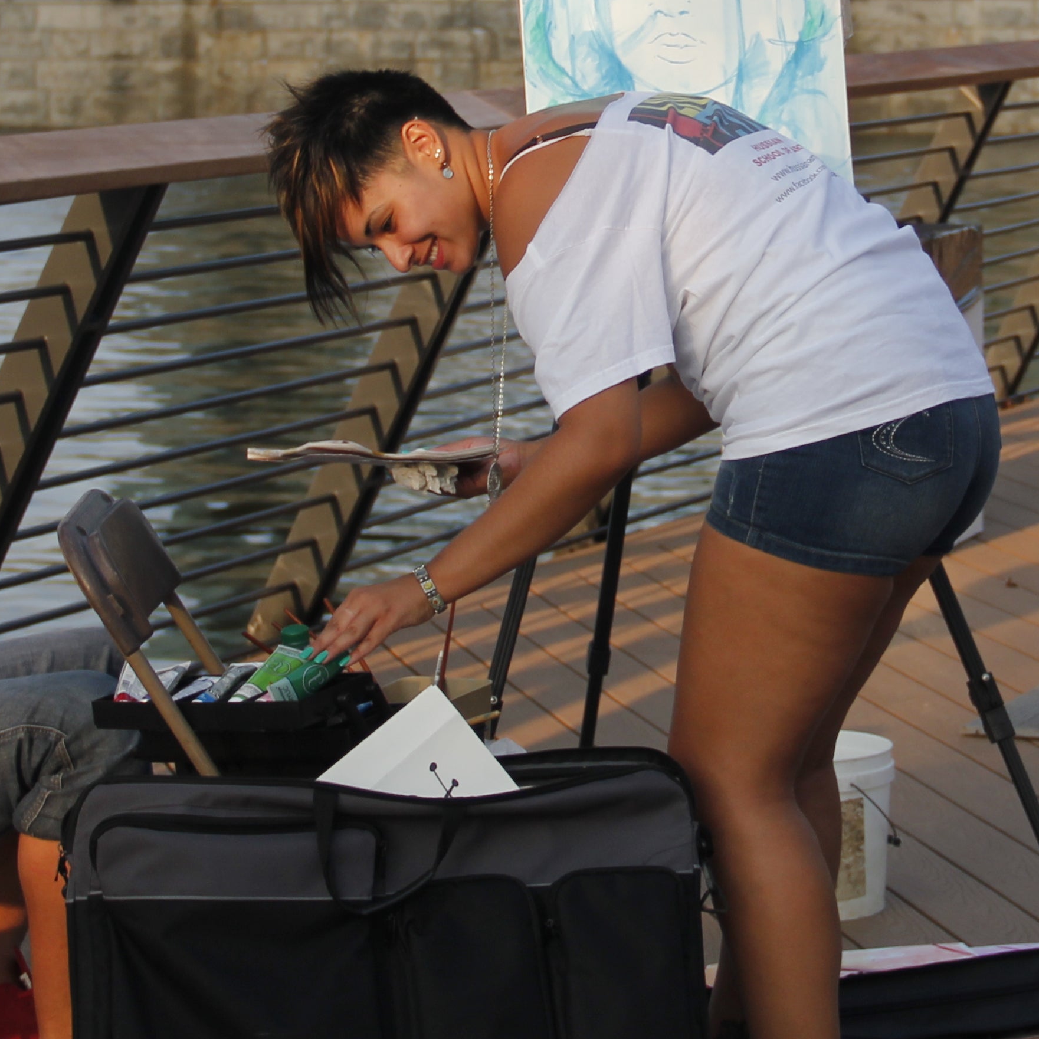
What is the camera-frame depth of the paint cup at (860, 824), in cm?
368.8
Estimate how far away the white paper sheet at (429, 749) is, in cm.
258.4
